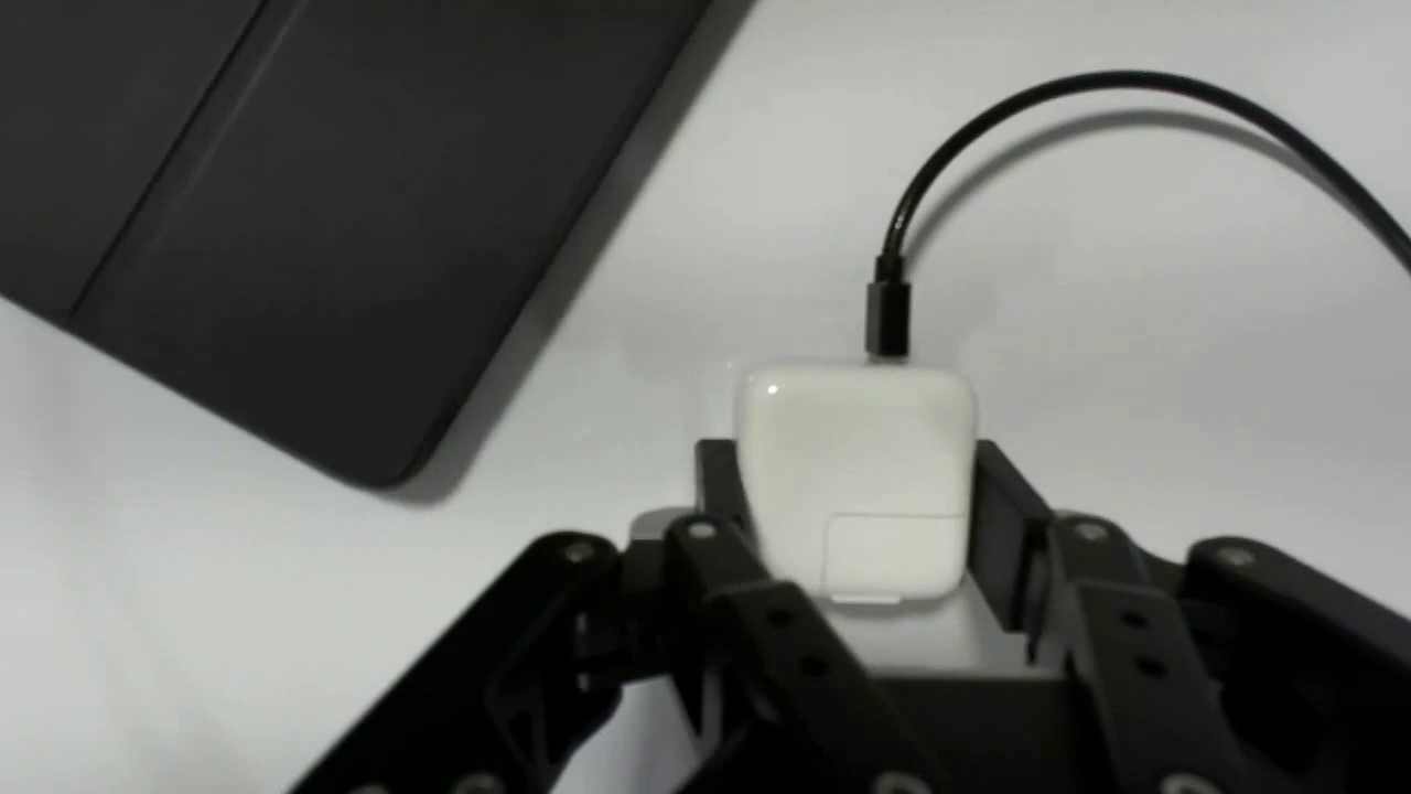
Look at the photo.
How wide is the white adapter block, so I know how far to open the claw?
Answer: around 42 mm
How much distance separates the camera from the flat dark laptop?
Answer: around 154 mm
Find the real distance, not the image one, between the white adapter block at (849, 441) and the flat dark laptop at (332, 222).
Answer: around 106 mm
